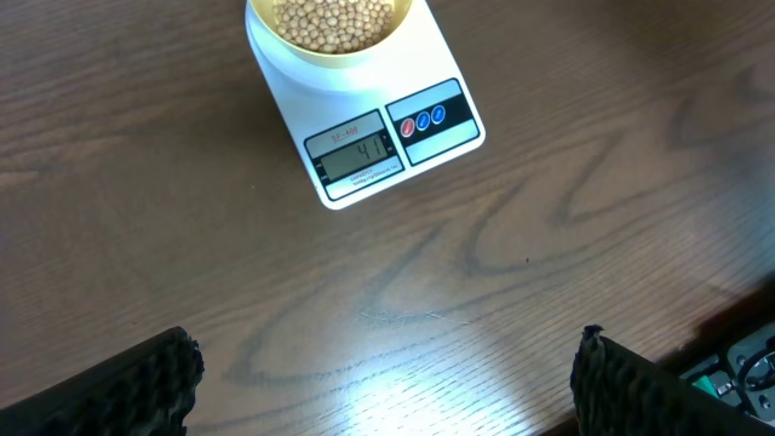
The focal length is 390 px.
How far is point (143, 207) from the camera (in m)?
0.32
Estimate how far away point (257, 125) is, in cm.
33.4
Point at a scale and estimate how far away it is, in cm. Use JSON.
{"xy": [291, 109], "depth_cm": 31.4}
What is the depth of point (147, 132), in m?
0.32
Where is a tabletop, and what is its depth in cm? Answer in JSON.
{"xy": [486, 279], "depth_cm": 34.0}
